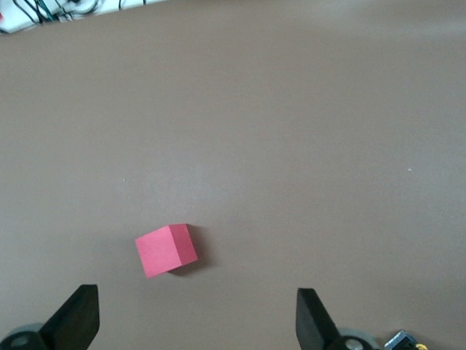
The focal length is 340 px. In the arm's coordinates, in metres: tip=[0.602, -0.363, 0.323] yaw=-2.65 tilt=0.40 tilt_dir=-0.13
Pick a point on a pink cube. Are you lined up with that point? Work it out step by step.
Pink cube: at (165, 249)
Going straight down, the gripper lands at: (288, 252)
Error right in the picture ~ -0.163 m
Error up in the picture ~ 0.008 m
Picture right, in the arm's axes = (cos(yaw), sin(yaw)) = (cos(-2.65), sin(-2.65)) = (-0.882, -0.472)
Picture up, in the arm's axes = (-sin(yaw), cos(yaw)) = (0.472, -0.882)
Move = error right * picture right + error up * picture up = -0.163 * (-0.882, -0.472) + 0.008 * (0.472, -0.882) = (0.148, 0.070) m
Target = tip + move = (0.602, -0.363) + (0.148, 0.070) = (0.750, -0.293) m
Length of the move = sqrt(0.148**2 + 0.070**2) = 0.164 m
Lined up (within 0.02 m)? 0.164 >= 0.02, so no
